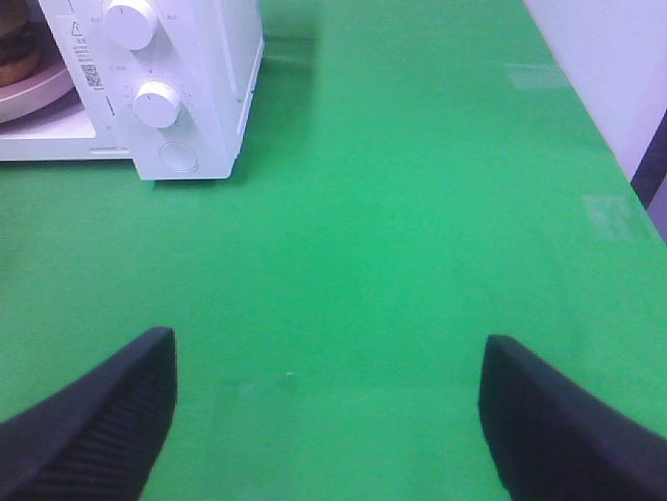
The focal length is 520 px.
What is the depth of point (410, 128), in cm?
58.8
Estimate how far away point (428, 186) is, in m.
0.521
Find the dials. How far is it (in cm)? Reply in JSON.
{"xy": [157, 102], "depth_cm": 44.1}
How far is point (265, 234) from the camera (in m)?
0.485
